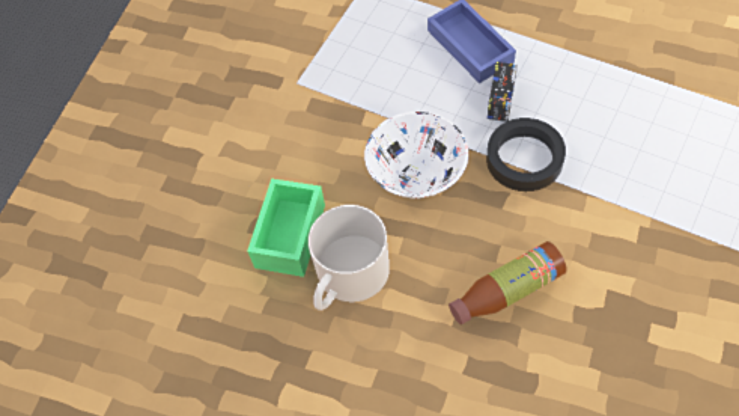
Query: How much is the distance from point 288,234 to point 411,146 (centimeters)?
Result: 20.8 cm
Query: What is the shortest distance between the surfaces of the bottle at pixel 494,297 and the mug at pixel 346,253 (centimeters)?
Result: 9.0 cm
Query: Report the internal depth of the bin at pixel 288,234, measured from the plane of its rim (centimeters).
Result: 4.0 cm
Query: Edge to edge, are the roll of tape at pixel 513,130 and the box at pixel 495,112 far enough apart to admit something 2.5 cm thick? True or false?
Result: false
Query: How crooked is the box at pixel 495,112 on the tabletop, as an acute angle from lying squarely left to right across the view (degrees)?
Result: 78 deg
